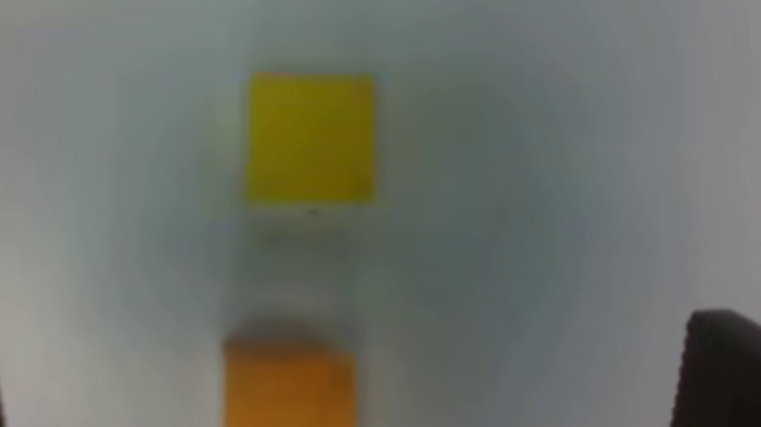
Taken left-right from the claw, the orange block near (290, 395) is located 0.005 metres to the left.
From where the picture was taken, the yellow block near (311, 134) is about 0.271 metres away.
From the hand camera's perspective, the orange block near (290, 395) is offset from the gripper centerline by 0.096 metres down.
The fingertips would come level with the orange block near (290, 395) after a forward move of 0.117 metres.
